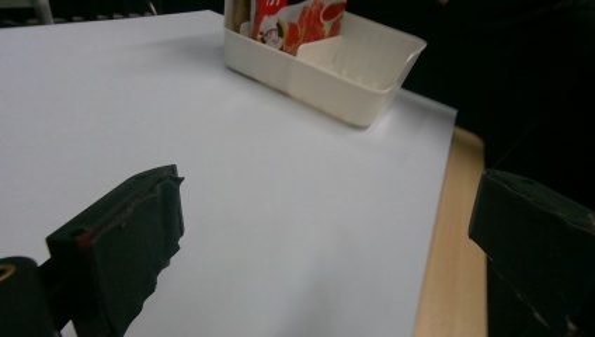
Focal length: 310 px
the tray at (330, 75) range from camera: 33 centimeters
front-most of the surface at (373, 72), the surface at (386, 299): the surface at (386, 299)
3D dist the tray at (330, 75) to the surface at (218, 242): 22 centimeters
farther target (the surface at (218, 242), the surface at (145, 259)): the surface at (218, 242)
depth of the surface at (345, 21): 42 centimeters
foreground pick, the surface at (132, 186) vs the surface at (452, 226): the surface at (132, 186)
